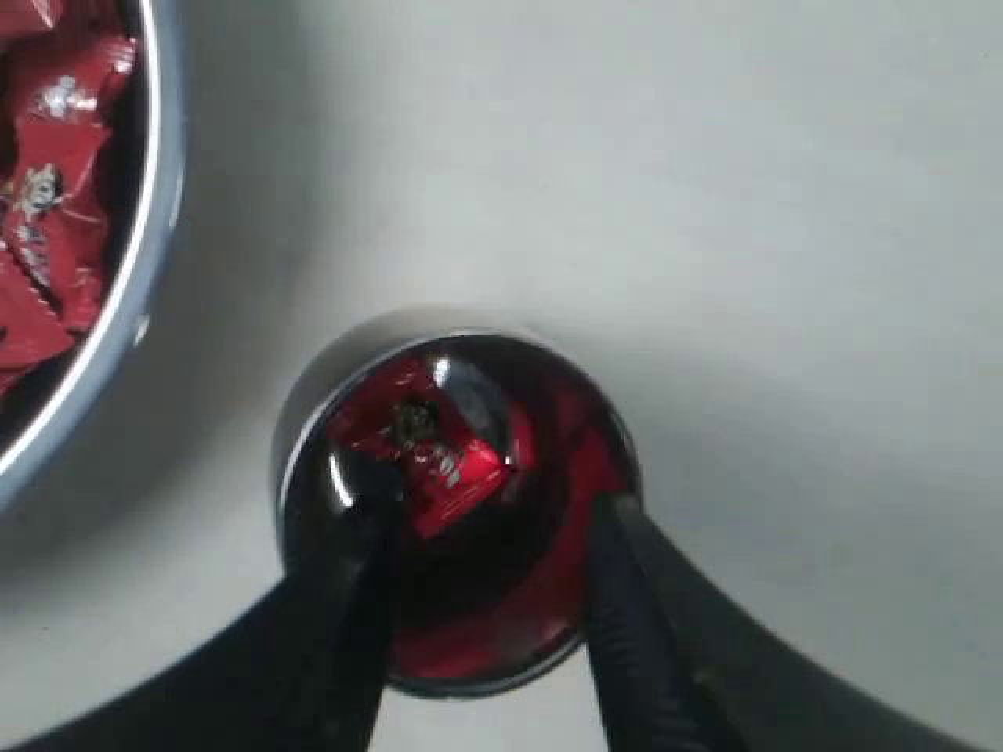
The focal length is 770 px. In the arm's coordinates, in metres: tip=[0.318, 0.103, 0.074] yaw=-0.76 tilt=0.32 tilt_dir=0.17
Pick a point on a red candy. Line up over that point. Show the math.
Red candy: pixel (54, 223)
Spot straight below the gripper: (436, 445)
Error right in the picture ≈ -0.079 m
Error up in the picture ≈ 0.050 m
Picture right, in the arm's axes = (cos(yaw), sin(yaw)) = (cos(-0.76), sin(-0.76)) = (0.725, -0.689)
Picture up, in the arm's axes = (-sin(yaw), cos(yaw)) = (0.689, 0.725)
Move = error right · picture right + error up · picture up = -0.079 · (0.725, -0.689) + 0.050 · (0.689, 0.725) = (-0.023, 0.091) m
New position = tip + move = (0.318, 0.103) + (-0.023, 0.091) = (0.295, 0.194) m
Length of the move = √((-0.023)² + 0.091²) = 0.094 m
Lined up before moving (within 0.02 m)? 0.094 ≥ 0.02, so no
